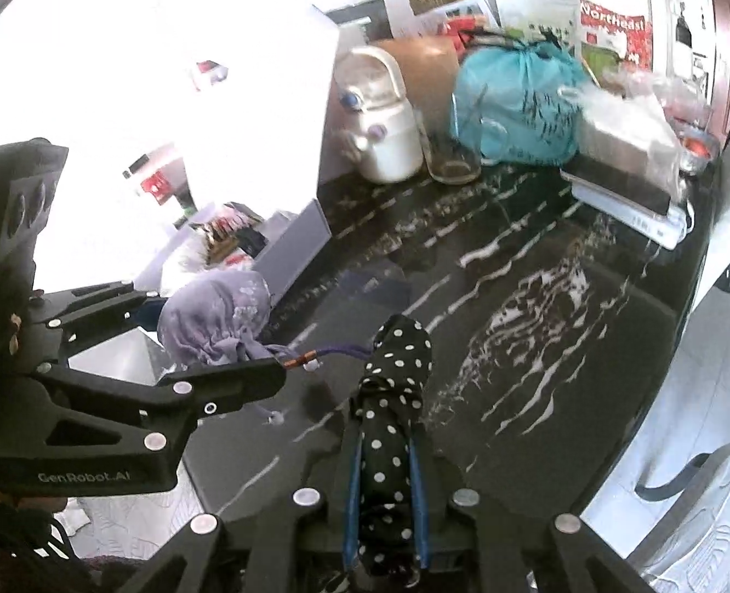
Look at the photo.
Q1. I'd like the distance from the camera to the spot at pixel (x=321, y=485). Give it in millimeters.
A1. roughly 81 mm

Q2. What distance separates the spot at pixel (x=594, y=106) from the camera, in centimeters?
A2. roughly 31.9 cm

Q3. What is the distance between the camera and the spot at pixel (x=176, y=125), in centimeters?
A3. roughly 51.0 cm

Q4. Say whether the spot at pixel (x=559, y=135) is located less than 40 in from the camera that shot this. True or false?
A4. true

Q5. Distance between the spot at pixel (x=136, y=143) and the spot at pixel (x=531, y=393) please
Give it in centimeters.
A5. roughly 71.2 cm

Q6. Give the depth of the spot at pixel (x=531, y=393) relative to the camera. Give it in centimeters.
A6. roughly 22.4 cm

